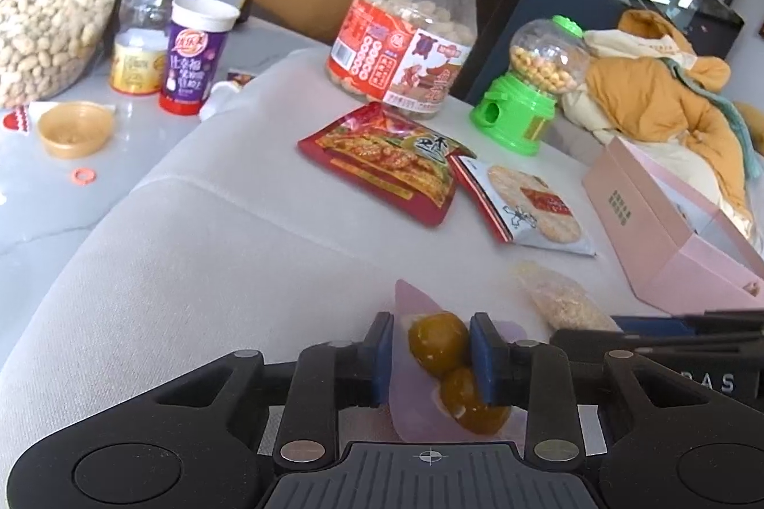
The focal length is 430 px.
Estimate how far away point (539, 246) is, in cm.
28.2
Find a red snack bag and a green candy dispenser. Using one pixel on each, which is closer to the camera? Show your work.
Red snack bag: pixel (374, 147), depth ≈ 27.3 cm
Green candy dispenser: pixel (550, 58), depth ≈ 39.6 cm
Compare the depths: 27.3 < 39.6
Closer: red snack bag
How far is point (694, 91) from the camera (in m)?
1.13
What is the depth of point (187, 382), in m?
0.07
